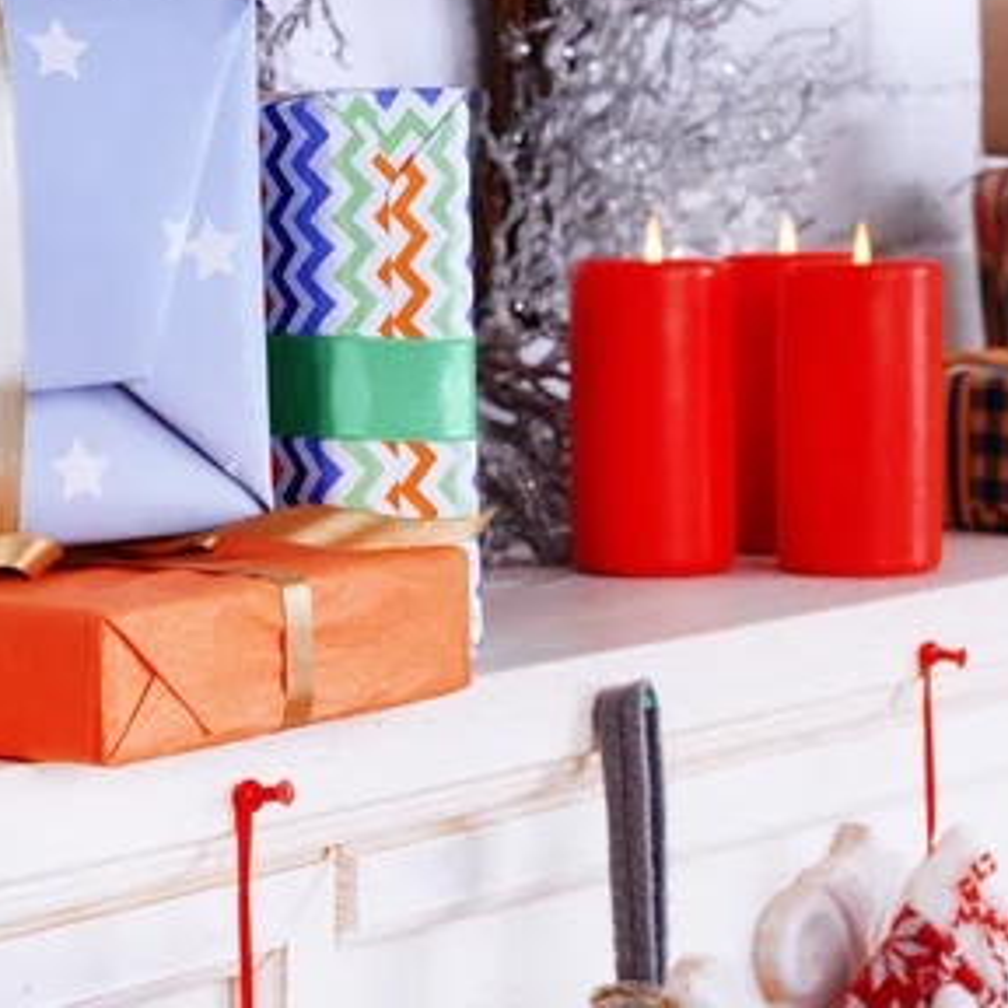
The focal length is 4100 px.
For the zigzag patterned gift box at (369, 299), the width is 0.07 m.
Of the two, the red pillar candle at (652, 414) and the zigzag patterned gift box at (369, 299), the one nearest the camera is the zigzag patterned gift box.
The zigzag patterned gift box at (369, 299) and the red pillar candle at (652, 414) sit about 0.27 m from each other.
